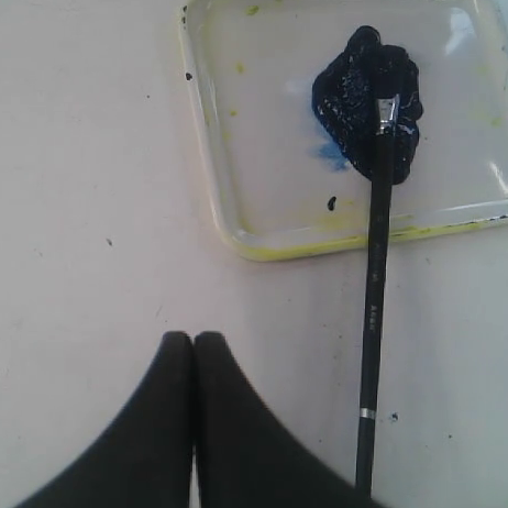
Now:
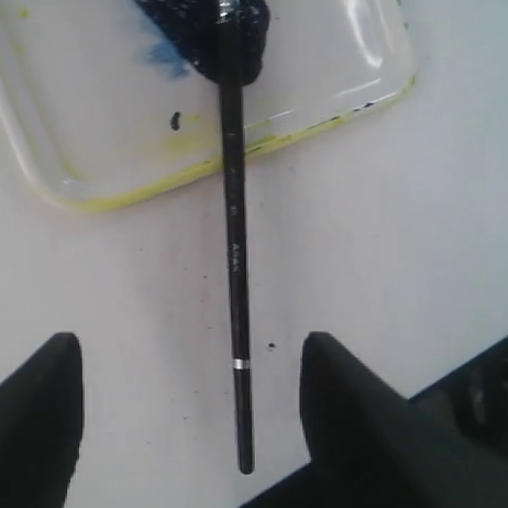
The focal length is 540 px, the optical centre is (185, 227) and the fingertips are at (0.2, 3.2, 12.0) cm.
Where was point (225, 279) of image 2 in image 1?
[359, 339]
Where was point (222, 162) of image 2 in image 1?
[367, 240]
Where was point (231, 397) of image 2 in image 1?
[354, 445]
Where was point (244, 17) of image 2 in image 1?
[399, 133]
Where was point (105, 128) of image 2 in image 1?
[275, 198]
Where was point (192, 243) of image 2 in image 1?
[333, 304]
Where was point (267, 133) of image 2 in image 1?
[409, 224]
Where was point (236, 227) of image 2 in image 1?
[376, 292]
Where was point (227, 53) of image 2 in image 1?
[381, 158]
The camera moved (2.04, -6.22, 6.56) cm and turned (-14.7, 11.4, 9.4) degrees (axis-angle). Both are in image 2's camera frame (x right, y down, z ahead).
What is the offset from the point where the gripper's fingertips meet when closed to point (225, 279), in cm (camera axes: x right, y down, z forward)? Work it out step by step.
Match in image 1: (359, 339)
Lens distortion: small
Corrected for the turn = (359, 339) rotated by (14.7, -11.4, -9.4) degrees = (248, 178)
Parallax in y = 178 − 279 = -101 px
Pixels from centre = 178 − 227 = -49 px
Depth = (focal length × move down − pixels from centre × move ahead) / parallax = (540 × (-6.22) − (-49) × 6.56) / (-101) = (-3358.8 − (-321.44)) / (-101) = -3037.36 / (-101) = 30.1 cm
Right of the camera = (x − centre x) × depth / focal length = (225 − 185) × 30.1 / 540 = 2.2 cm
Down from the camera = (y − centre y) × depth / focal length = (279 − 227) × 30.1 / 540 = 2.9 cm
From the fingertips = (right, down, depth) − fingertips = (2.2, 2.9, 30.1) − (0.2, 3.2, 12.0) = (2.0, -0.3, 18.1) cm
Between the fingers? no
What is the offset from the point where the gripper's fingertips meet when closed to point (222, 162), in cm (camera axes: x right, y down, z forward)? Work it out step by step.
Match in image 1: (367, 240)
Lens distortion: small
Corrected for the turn = (367, 240) rotated by (14.7, -11.4, -9.4) degrees = (246, 81)
Parallax in y = 81 − 162 = -81 px
Pixels from centre = 81 − 227 = -146 px
Depth = (focal length × move down − pixels from centre × move ahead) / parallax = (540 × (-6.22) − (-146) × 6.56) / (-81) = (-3358.8 − (-957.76)) / (-81) = -2401.04 / (-81) = 29.6 cm
Right of the camera = (x − centre x) × depth / focal length = (222 − 185) × 29.6 / 540 = 2.0 cm
Down from the camera = (y − centre y) × depth / focal length = (162 − 227) × 29.6 / 540 = -3.6 cm
From the fingertips = (right, down, depth) − fingertips = (2.0, -3.6, 29.6) − (0.2, 3.2, 12.0) = (1.8, -6.8, 17.6) cm
Between the fingers? no
